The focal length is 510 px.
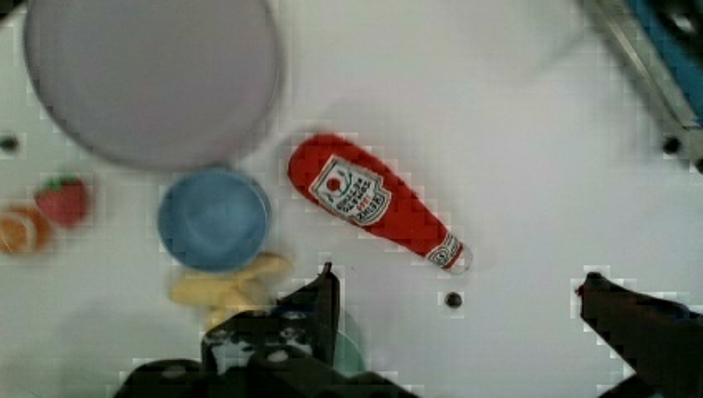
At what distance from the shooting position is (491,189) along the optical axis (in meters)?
0.529

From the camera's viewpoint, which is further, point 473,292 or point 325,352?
point 473,292

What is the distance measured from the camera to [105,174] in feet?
1.711

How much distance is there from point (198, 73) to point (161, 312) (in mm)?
246

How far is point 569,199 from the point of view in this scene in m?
0.522

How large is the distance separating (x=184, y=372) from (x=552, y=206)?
488mm

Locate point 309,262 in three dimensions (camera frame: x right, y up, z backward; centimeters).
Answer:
(-5.2, -7.2, -52.7)

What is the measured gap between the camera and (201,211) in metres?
0.507

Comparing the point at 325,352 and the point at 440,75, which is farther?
the point at 440,75

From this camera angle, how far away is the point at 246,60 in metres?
0.488

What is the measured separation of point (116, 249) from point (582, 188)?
18.95 inches

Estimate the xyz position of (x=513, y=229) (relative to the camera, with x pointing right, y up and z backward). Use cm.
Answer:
(15.7, -3.7, -52.1)

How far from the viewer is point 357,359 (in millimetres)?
508

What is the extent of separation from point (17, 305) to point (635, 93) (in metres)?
0.672

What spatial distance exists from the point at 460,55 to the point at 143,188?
0.360 m

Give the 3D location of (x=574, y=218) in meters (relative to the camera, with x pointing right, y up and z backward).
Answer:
(0.219, -0.025, -0.520)

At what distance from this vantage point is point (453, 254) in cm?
49.8

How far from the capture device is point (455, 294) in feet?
1.696

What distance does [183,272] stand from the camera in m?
0.524

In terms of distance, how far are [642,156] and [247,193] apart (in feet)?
1.320

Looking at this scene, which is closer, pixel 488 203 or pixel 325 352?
pixel 325 352
